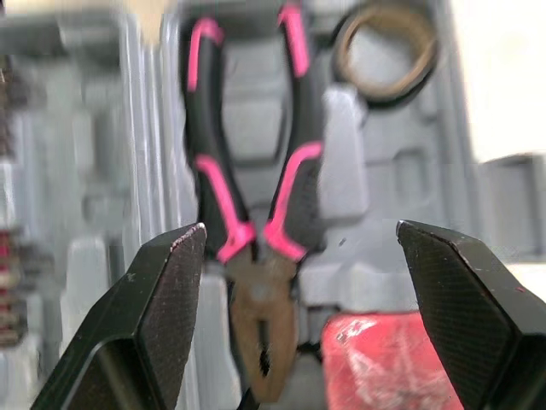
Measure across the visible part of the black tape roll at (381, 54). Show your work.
Actual size ≈ 4.3 cm
Opposite edges: (334, 54), (437, 54)
Size in the image = 437 - 334 = 103 px
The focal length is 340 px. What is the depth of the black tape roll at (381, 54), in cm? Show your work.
Distance from the camera = focal length × actual size / size in the image = 340 × 4.3 / 103 = 14.2 cm
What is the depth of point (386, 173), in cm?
14.2
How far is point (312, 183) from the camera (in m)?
0.136
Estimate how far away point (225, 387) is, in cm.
13.5
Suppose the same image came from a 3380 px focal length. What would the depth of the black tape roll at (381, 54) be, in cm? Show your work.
Distance from the camera = focal length × actual size / size in the image = 3380 × 4.3 / 103 = 141.1 cm
